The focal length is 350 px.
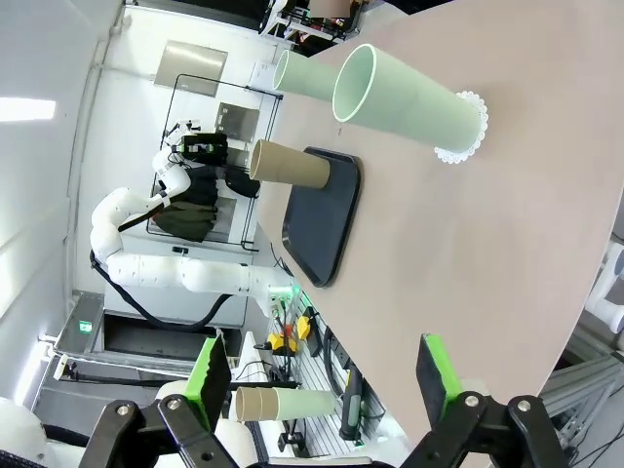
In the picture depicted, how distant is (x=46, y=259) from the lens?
313.7 centimetres

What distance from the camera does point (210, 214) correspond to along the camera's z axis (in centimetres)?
432.4

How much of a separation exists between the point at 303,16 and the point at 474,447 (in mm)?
3434

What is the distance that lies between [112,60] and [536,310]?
4912mm

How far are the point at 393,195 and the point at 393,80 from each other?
0.777 ft

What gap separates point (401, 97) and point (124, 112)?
4535 millimetres

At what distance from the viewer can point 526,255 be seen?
300mm

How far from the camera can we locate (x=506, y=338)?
1.007 ft

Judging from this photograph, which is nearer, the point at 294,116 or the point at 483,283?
the point at 483,283

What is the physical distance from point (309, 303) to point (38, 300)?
11.398 feet

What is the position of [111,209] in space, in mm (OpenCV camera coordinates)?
(-677, -124, 1057)

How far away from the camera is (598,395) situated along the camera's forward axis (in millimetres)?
789

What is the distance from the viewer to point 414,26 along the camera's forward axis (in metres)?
0.507

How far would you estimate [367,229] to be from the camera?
580 mm

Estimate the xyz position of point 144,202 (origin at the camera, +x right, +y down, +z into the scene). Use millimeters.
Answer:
(-606, -158, 1176)

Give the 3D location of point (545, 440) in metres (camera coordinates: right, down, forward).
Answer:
(0.062, 0.052, 0.070)

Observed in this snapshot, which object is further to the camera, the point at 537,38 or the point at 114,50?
the point at 114,50

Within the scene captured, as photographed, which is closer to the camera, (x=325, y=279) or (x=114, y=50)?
(x=325, y=279)

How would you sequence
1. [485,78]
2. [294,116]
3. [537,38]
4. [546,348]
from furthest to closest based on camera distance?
[294,116], [485,78], [537,38], [546,348]

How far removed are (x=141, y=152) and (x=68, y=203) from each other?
44.55 inches

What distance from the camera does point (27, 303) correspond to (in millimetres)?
2638

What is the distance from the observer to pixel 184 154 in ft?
3.663

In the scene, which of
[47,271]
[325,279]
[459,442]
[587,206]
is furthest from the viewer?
[47,271]
